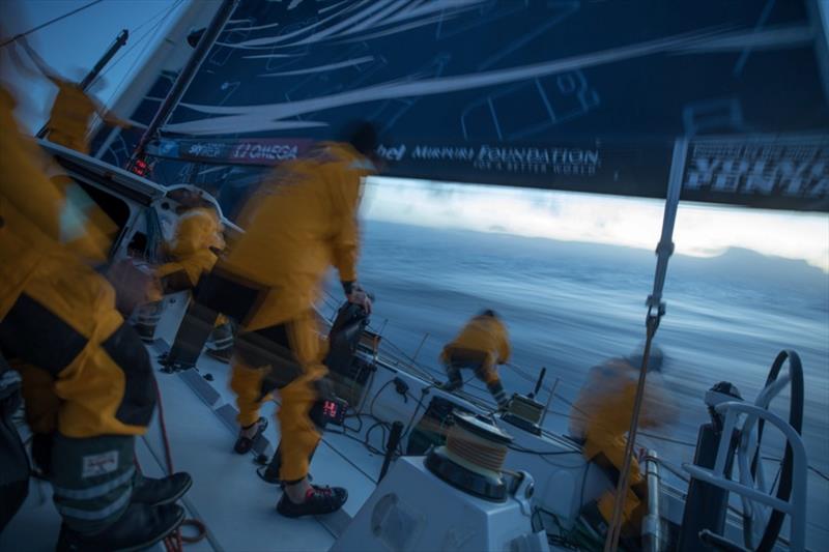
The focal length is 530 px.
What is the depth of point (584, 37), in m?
1.335
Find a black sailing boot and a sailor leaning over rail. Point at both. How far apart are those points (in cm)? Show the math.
Black sailing boot: at (125, 530), depth ≈ 136.9 cm
Sailor leaning over rail: at (288, 299), depth ≈ 184.8 cm
Difference in the image plane ≈ 64.6 cm
Depth difference = 184.8 - 136.9 = 47.9 cm
Distance = √(difference in the image plane² + depth difference²) = √(64.6² + 47.9²) = 80.4 cm
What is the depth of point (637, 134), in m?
1.193
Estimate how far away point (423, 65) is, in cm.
164.0
